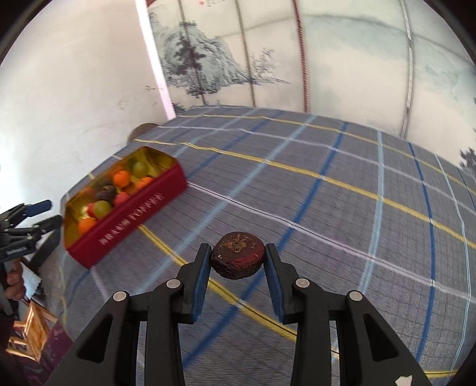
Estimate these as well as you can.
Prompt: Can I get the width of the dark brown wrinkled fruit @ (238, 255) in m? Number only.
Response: 0.031

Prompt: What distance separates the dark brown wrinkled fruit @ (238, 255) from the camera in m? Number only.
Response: 0.101

